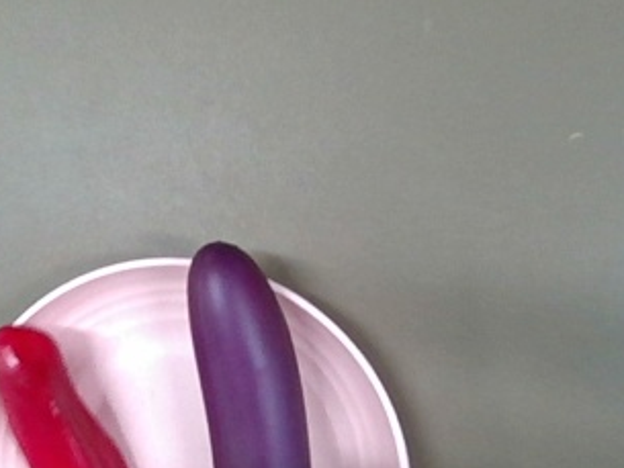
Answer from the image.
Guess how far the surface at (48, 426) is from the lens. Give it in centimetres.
30.8 centimetres.
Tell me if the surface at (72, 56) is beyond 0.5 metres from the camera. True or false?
False.
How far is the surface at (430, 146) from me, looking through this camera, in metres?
0.348 metres.
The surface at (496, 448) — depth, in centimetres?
34.4 centimetres.
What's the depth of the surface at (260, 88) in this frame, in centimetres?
35.2 centimetres.
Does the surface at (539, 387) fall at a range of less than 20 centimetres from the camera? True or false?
False.
